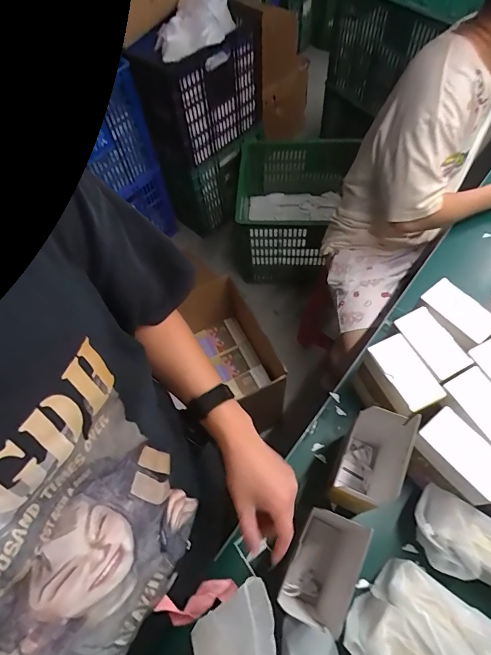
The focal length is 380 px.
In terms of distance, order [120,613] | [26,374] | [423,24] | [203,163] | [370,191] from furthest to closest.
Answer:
[203,163]
[423,24]
[370,191]
[120,613]
[26,374]

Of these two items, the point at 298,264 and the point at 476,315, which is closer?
the point at 476,315

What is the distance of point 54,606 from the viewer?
0.28 metres

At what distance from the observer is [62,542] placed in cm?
27.6

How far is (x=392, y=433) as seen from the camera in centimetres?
55.8

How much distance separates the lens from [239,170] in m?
1.61

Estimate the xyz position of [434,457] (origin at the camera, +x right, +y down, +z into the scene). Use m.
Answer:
(0.281, 0.193, 0.570)

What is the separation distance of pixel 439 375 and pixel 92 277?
0.52 metres

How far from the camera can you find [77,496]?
294mm

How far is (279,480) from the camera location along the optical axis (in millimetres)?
448

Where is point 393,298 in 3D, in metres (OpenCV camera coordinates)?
(0.417, -0.082, 1.080)

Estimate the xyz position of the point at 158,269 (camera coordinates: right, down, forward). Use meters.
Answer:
(-0.101, -0.066, 0.444)

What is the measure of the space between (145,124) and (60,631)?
1544 millimetres

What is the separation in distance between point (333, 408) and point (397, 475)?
0.835 ft

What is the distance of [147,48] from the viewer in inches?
49.10

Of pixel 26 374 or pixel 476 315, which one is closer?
pixel 26 374

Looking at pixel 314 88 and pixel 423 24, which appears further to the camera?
pixel 314 88

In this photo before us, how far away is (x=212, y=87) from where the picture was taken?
1.33 metres

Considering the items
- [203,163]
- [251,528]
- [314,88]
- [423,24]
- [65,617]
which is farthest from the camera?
[314,88]

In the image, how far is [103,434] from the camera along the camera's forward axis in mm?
306

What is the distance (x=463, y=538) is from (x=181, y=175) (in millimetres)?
1537

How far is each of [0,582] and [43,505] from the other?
0.152ft

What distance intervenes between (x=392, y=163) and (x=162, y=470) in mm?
790
